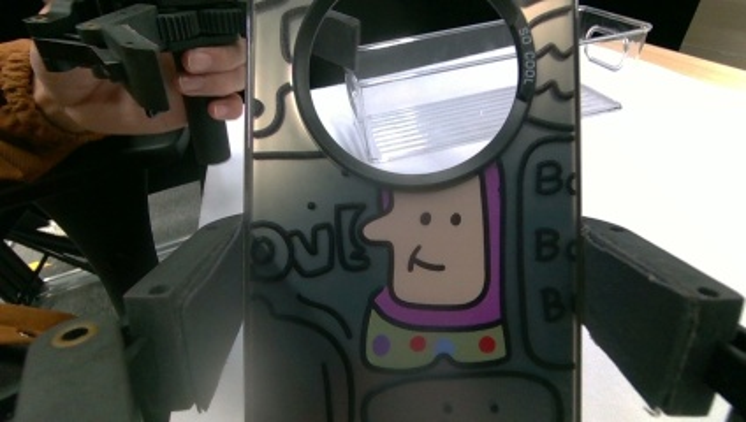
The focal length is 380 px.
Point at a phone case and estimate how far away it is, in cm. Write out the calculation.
Location: (412, 326)
Edges: (247, 210), (579, 210)
Span in the image = 579 - 247 = 332 px
Actual span ≈ 7.3 cm
Distance from the camera = focal length × actual span / span in the image = 380 × 7.3 / 332 = 8.4 cm
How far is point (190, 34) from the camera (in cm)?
20.1
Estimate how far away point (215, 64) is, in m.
0.216
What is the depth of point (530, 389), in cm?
8.2
